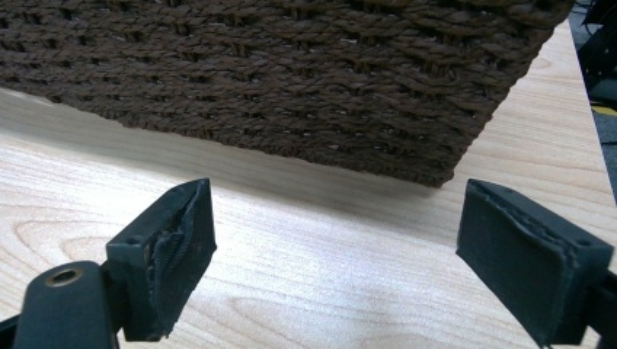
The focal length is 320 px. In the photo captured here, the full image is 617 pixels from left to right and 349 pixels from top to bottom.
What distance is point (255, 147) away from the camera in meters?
0.182

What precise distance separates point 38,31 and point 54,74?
0.029 m

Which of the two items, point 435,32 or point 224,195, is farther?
point 224,195

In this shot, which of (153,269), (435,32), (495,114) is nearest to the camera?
(153,269)

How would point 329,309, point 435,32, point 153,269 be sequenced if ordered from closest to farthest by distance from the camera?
point 153,269, point 435,32, point 329,309

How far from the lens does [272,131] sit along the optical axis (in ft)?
0.544

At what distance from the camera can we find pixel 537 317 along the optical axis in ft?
0.226

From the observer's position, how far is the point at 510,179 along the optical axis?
7.00 inches

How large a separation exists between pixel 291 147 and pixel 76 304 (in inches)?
5.10

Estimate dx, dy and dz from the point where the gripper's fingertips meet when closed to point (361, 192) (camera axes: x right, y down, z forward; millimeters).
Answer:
(20, 4, 60)

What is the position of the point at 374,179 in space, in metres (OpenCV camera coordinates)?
(0.037, 0.003, 0.176)

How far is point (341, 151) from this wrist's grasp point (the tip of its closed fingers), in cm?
5.6

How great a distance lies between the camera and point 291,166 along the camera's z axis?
0.180 m

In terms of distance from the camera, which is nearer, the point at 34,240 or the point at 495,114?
the point at 34,240

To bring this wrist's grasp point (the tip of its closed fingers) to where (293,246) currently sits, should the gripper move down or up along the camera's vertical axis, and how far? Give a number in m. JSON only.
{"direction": "down", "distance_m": 0.029}

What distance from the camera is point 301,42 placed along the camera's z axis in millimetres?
120

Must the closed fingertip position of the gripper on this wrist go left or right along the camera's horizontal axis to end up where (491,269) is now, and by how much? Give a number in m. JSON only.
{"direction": "right", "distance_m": 0.040}

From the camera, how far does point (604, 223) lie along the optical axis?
0.164 metres

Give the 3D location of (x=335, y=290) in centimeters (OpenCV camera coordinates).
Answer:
(1.3, 5.3, 14.5)

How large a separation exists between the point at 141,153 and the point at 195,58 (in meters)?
0.075

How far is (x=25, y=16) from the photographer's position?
148mm

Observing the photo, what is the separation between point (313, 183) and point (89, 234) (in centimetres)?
11.6

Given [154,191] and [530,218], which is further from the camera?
[154,191]

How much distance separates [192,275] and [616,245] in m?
0.200

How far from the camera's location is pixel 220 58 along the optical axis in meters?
0.136

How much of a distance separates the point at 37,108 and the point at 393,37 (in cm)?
22.2

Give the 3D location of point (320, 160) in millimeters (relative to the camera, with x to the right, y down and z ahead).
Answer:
(7, -7, 175)
